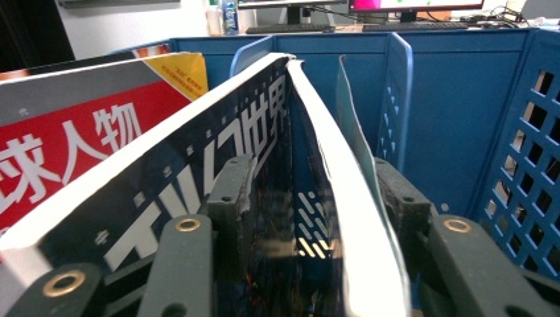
1. Please tell me the depth of pixel (x=429, y=127) as seen from the camera. Tell me briefly.
It's roughly 212 millimetres from the lens.
2. pixel (x=506, y=15) further than 700 millimetres from cam
yep
3. Tell me the distance between pixel (x=429, y=127) and the red book at (x=65, y=144). Tell me briefly.
Estimated: 228 millimetres.
4. Say whether the red book at (x=65, y=144) sits closer to the lens than pixel (x=186, y=135) does.
nope
5. Distance to pixel (x=424, y=112) exceeds distance to pixel (x=222, y=135) by how much? Tell me briefly.
About 110 millimetres further away.
6. Let me know the depth of pixel (x=410, y=246). Tell me briefly.
74 millimetres from the camera.
7. What's the as-the-crow-flies distance from pixel (x=506, y=15) to pixel (x=222, y=135)? Tell me briefly.
roughly 1695 millimetres
